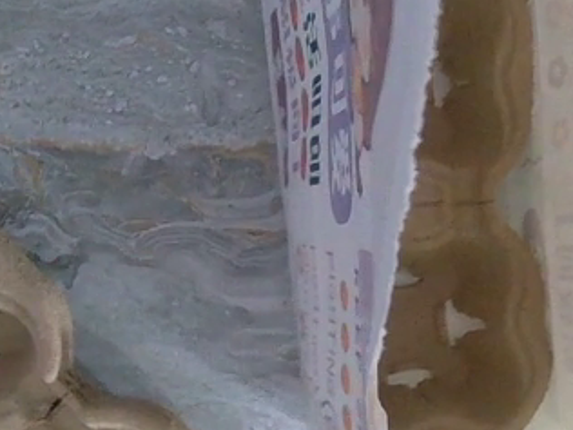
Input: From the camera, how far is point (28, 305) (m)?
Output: roughly 0.278 m
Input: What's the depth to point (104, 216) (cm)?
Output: roughly 34.1 cm
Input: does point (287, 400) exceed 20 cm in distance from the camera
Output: yes
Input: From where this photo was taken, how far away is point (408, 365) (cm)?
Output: roughly 29.2 cm
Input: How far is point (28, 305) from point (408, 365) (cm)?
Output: roughly 15.1 cm
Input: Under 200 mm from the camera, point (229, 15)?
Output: no
